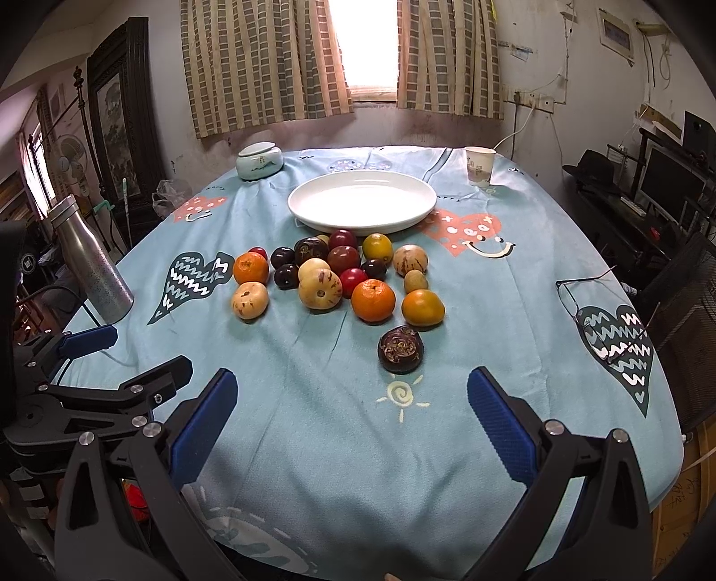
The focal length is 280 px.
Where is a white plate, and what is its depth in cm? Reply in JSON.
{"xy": [364, 202], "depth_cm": 48.7}
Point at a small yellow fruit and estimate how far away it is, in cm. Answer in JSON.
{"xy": [249, 301], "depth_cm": 28.2}
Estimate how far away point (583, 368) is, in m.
0.199
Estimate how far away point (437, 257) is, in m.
0.354
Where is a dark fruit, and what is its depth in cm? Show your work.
Pixel: (401, 350)
Edges: (379, 361), (421, 340)
Apparent size = √((421 − 379)² + (361 − 340)²) = 47 px
True size ≈ 4.0 cm
Depth = focal length × true size ÷ apparent size = 280 × 4.0 ÷ 47 = 23.8 cm
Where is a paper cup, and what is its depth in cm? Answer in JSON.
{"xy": [481, 158], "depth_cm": 48.9}
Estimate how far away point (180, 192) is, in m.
1.077
